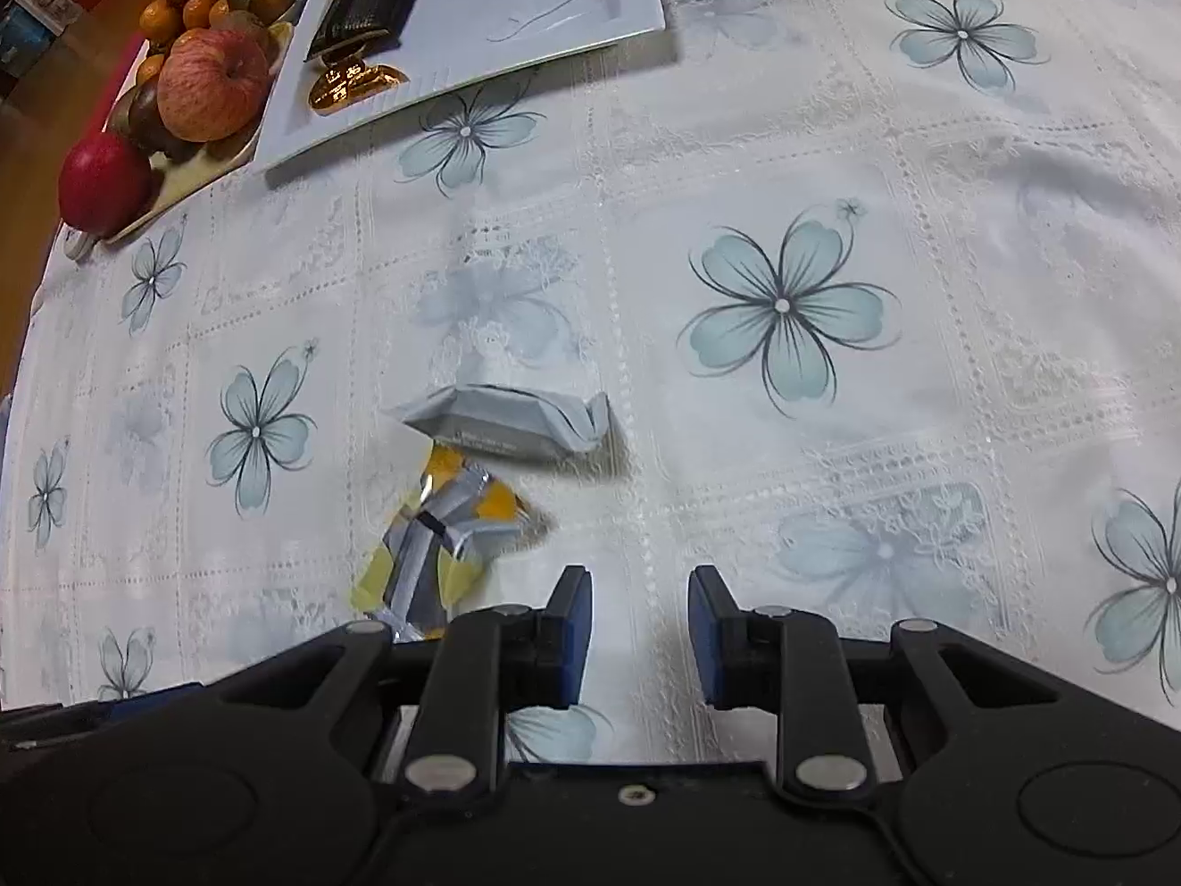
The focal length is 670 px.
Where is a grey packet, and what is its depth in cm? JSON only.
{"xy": [509, 420], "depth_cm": 23.1}
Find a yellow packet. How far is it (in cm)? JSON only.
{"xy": [438, 548], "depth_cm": 23.1}
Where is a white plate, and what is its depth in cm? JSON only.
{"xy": [535, 13], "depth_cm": 32.3}
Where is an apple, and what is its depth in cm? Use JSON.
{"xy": [209, 84], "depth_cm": 31.5}
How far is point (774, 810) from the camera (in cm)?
5.2
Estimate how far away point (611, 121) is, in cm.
29.0
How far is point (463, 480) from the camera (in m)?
0.244
